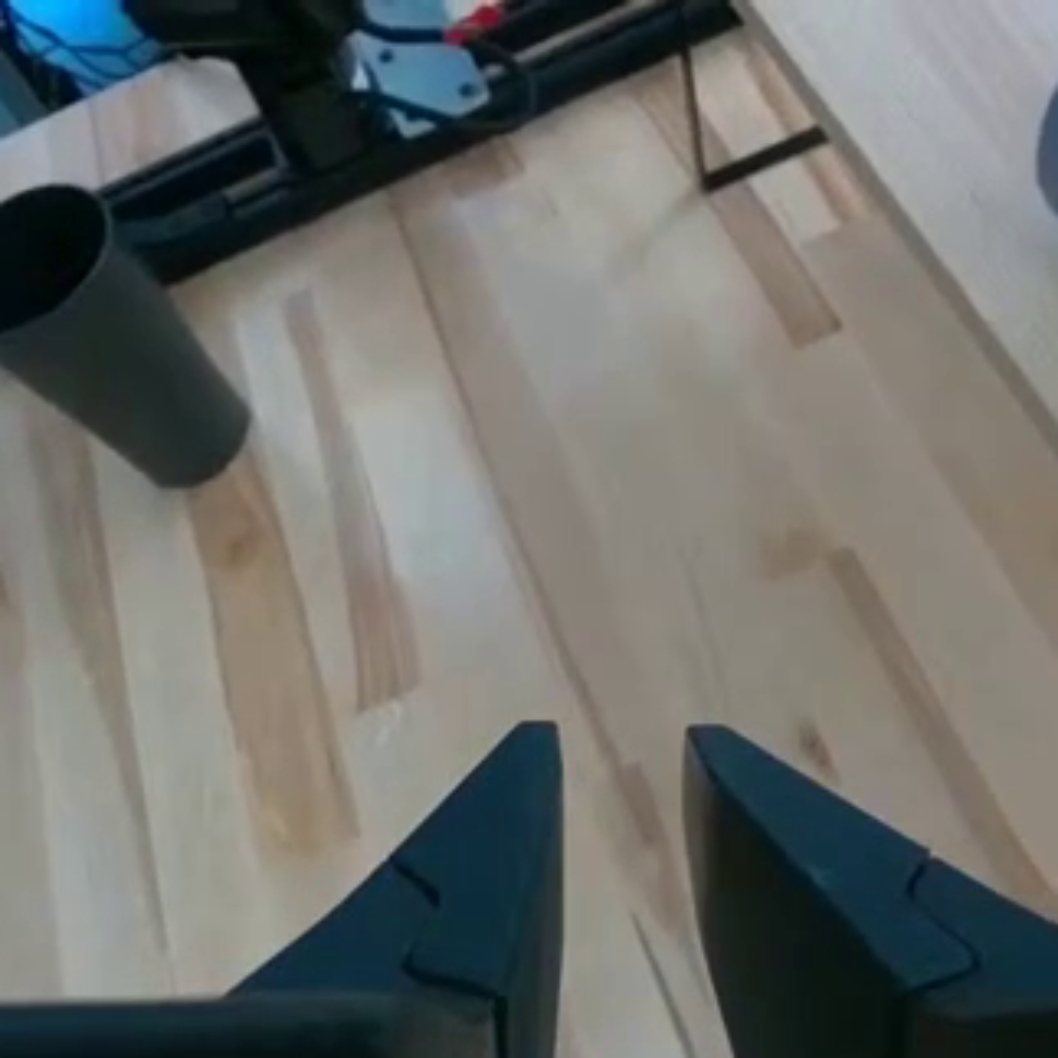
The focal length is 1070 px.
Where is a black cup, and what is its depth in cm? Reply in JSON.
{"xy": [116, 335], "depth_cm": 42.4}
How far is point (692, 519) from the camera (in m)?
0.44
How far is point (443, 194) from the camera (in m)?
0.56
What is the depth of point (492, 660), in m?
0.44
